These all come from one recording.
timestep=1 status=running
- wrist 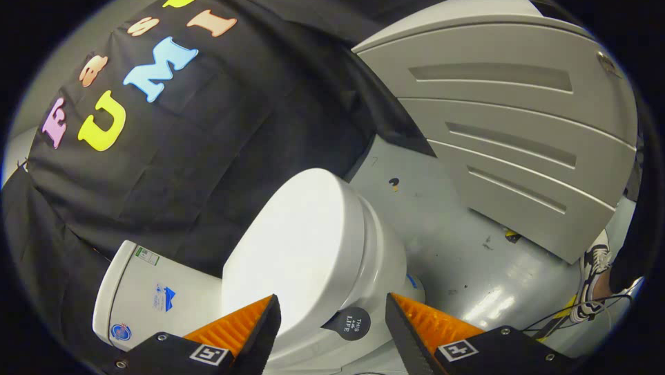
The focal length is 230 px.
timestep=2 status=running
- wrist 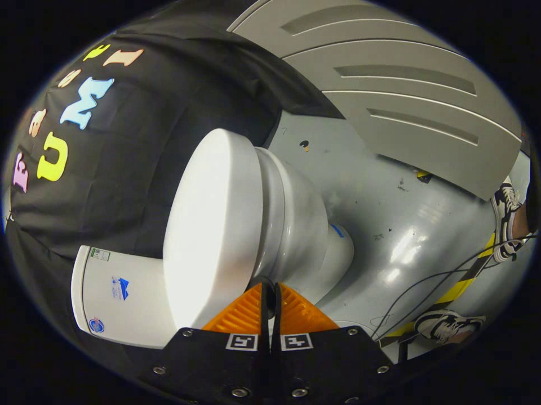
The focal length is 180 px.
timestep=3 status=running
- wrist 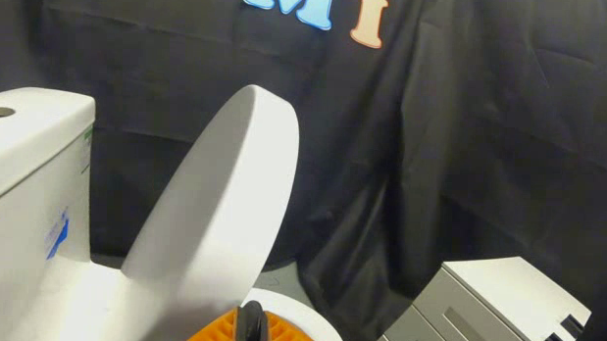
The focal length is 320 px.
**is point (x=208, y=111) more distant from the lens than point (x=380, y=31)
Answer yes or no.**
No.

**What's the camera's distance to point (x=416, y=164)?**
Roughly 127.7 centimeters.

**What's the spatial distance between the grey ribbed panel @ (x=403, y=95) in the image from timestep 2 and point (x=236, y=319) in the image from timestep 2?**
Roughly 34.4 centimeters.

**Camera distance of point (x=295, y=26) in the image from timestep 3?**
Roughly 107.0 centimeters.

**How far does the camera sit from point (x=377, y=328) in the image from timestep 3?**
Roughly 123.6 centimeters.

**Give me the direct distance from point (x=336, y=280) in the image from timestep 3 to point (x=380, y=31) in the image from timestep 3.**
Roughly 124.0 centimeters.

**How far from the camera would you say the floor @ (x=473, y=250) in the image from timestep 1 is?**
Roughly 49.1 centimeters.

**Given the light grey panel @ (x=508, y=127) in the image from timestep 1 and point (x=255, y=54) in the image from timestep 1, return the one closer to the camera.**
The light grey panel @ (x=508, y=127) in the image from timestep 1.

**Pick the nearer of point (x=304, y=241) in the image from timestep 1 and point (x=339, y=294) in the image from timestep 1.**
Point (x=339, y=294) in the image from timestep 1.

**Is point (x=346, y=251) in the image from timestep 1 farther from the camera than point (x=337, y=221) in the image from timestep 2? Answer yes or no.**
No.

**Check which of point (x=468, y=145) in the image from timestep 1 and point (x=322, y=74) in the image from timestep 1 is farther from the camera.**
Point (x=322, y=74) in the image from timestep 1.

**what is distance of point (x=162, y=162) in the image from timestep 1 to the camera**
Roughly 82.0 centimeters.

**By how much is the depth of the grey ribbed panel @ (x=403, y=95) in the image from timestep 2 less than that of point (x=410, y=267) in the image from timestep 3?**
105.2 centimeters.

